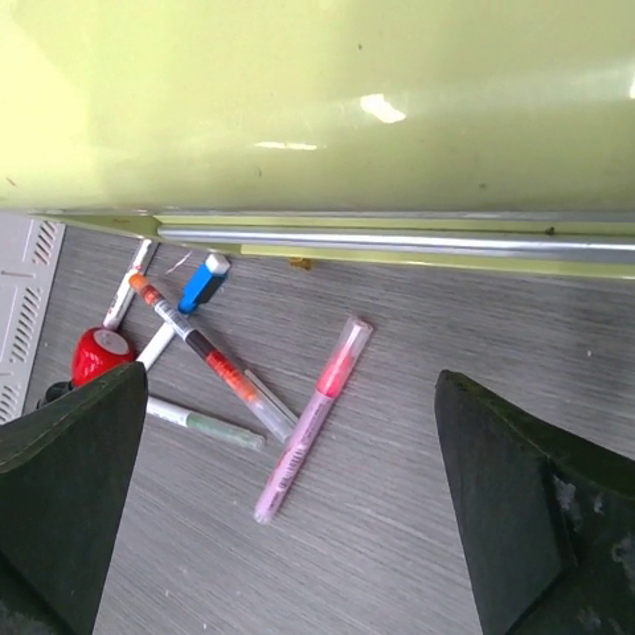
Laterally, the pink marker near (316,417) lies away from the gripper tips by 0.5in to the right.
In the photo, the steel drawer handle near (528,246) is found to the right of the gripper.
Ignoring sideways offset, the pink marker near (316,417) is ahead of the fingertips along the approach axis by 2.3in.
